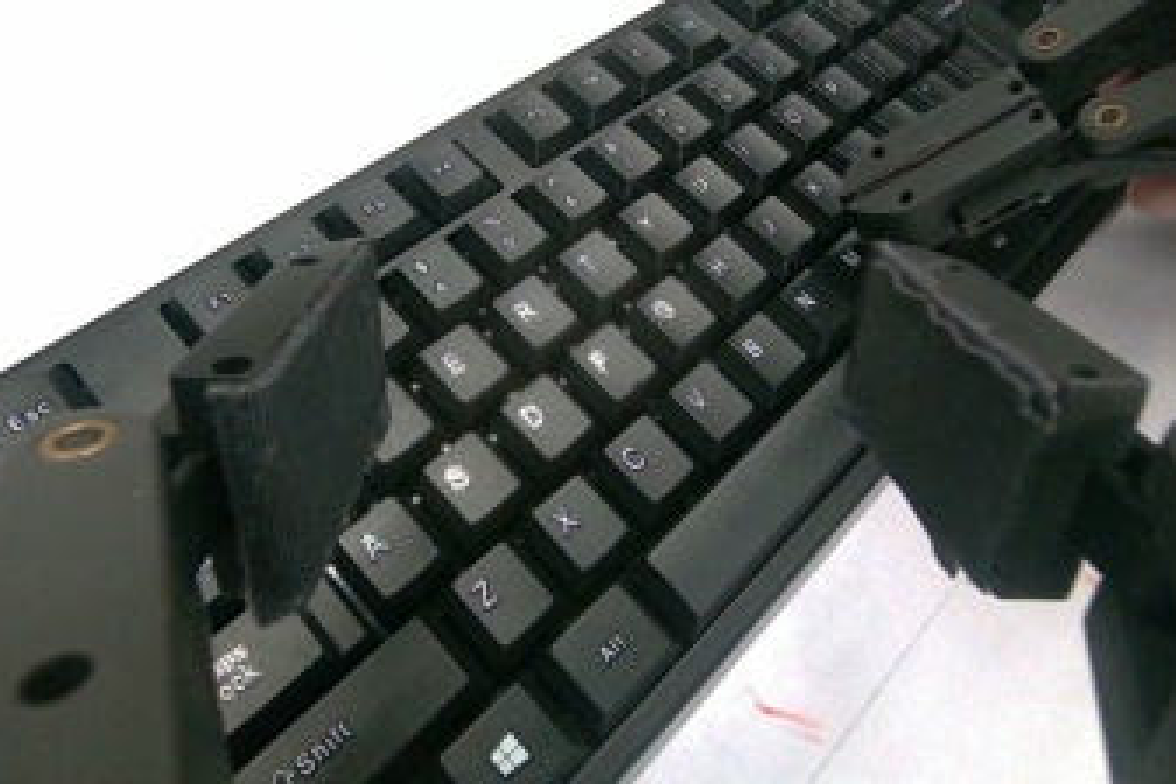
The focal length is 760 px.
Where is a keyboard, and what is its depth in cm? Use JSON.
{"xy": [624, 470], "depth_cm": 14.4}
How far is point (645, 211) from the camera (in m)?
0.174
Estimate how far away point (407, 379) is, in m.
0.151
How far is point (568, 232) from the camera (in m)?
0.171
